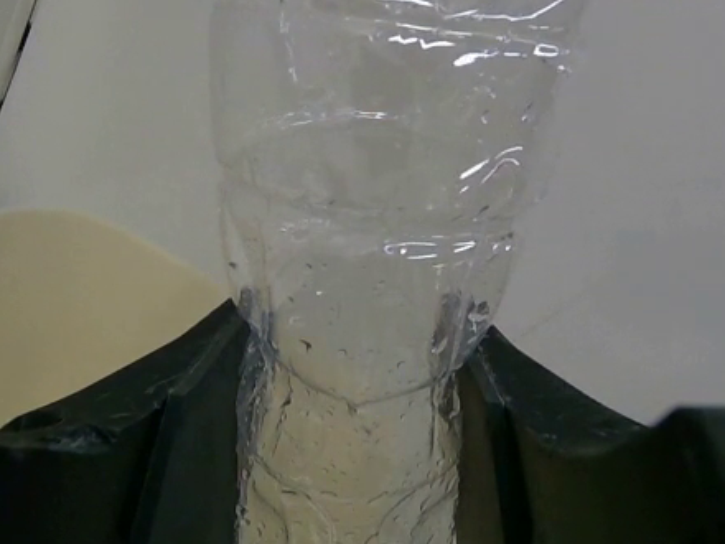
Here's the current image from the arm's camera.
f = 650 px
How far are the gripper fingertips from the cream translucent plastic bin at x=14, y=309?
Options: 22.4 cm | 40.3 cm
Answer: 22.4 cm
